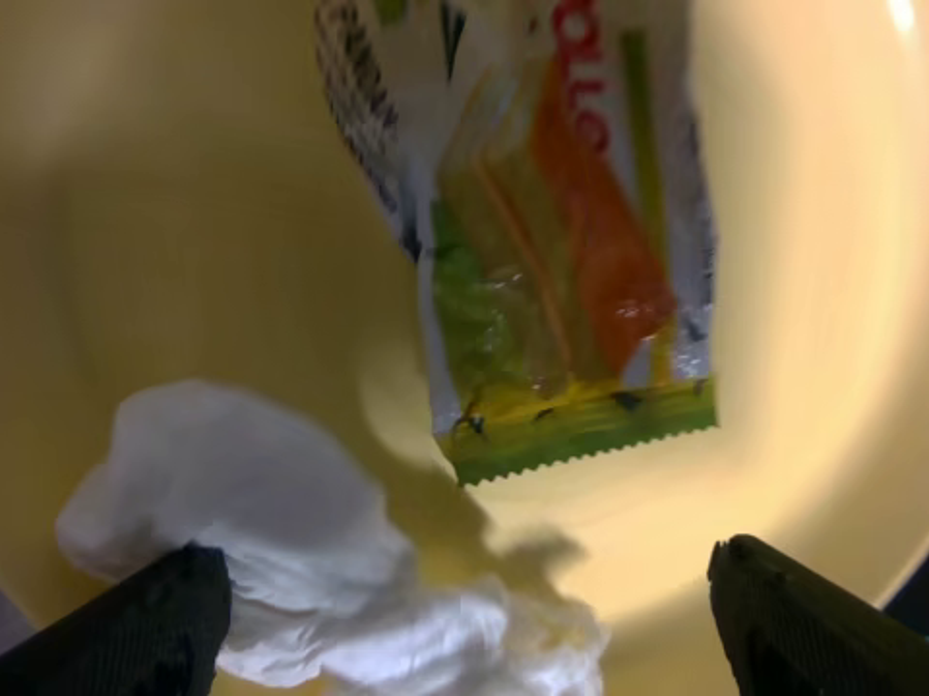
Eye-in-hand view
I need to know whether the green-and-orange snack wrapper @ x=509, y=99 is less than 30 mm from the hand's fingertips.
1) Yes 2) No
2) No
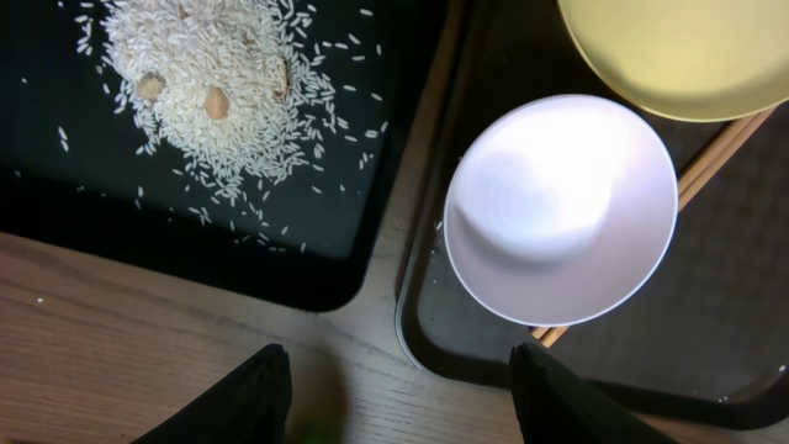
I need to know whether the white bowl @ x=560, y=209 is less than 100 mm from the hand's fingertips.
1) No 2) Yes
1) No
